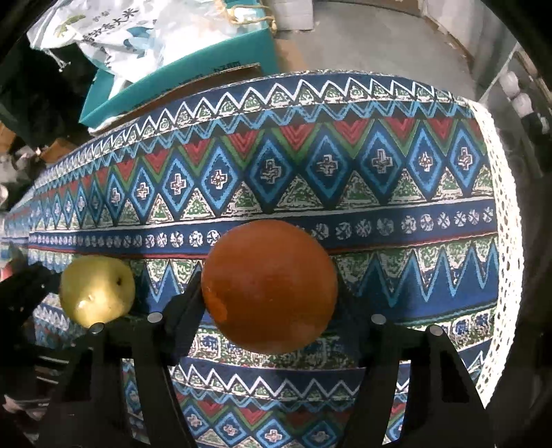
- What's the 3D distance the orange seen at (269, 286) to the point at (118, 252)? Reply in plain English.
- That's roughly 15.7 cm.
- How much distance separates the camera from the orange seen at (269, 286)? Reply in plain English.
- I'd estimate 7.8 cm.
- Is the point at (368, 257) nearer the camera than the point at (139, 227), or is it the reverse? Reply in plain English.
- The nearer one is the point at (368, 257).
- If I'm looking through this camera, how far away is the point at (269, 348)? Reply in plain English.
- The camera is 8.6 cm from the point at (269, 348).
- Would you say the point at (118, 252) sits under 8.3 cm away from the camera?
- Nope
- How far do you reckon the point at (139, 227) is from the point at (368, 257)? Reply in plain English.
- Approximately 17.3 cm.
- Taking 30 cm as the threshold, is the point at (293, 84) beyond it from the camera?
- Nope
